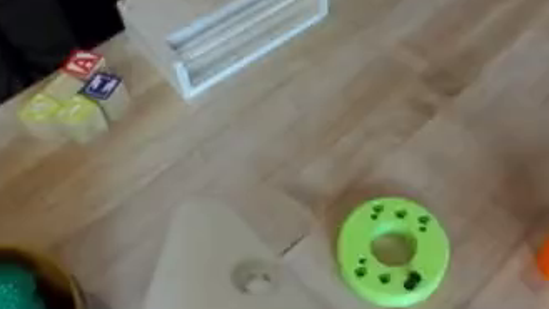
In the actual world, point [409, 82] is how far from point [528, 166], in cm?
The distance is about 14.3 centimetres.
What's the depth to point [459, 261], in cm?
Somewhere near 49.0 centimetres.
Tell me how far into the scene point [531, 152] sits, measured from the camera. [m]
0.543 metres or so.
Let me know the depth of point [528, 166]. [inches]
It's roughly 21.1 inches from the lens.
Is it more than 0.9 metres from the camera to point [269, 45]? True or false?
false
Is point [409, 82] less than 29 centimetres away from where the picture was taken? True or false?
false
